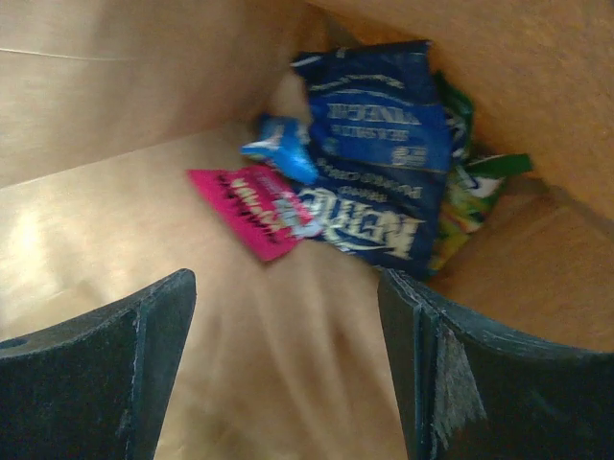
Which has the larger distance to the camera, point x=296, y=111 or point x=533, y=328? -> point x=296, y=111
Please tell me whether point x=530, y=422 or point x=212, y=305 is farther from the camera. -> point x=212, y=305
Less than 40 centimetres from the camera: is that where point x=521, y=21 is? -> Yep.
Which of these is closer to the viewer: point x=460, y=287 or point x=455, y=32? -> point x=455, y=32
Roughly how far is point x=460, y=287 from point x=212, y=305 in the actual scene (cm)? Number only. -> 21.5
Now find how far point x=530, y=422 is from point x=533, y=328. Report lengths in cm. Number only. -> 22.1
